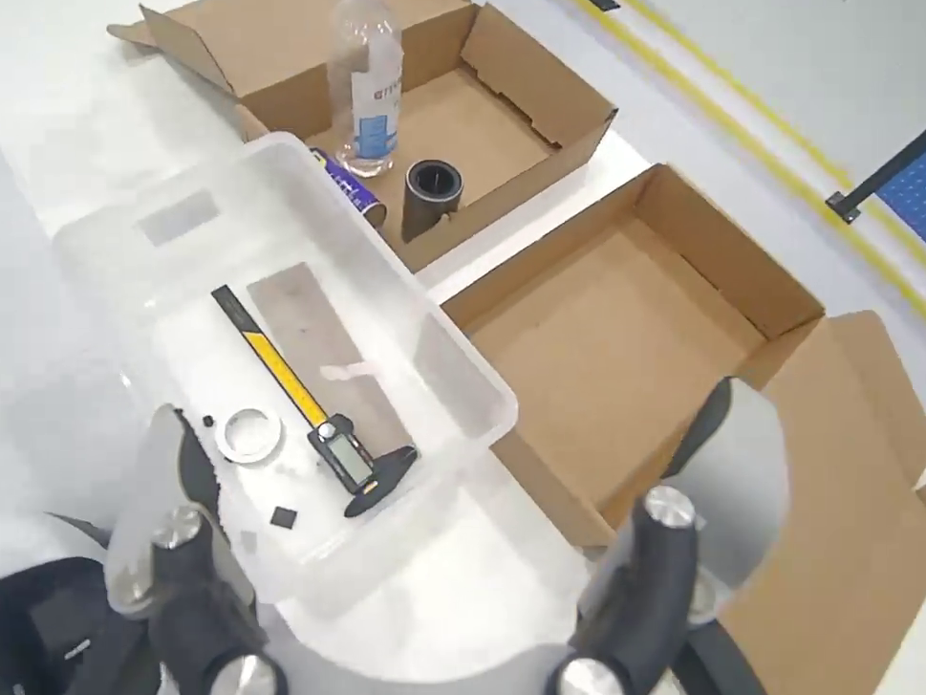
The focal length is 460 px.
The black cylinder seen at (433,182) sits 16 inches from the camera.
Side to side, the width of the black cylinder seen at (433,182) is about 2 inches.
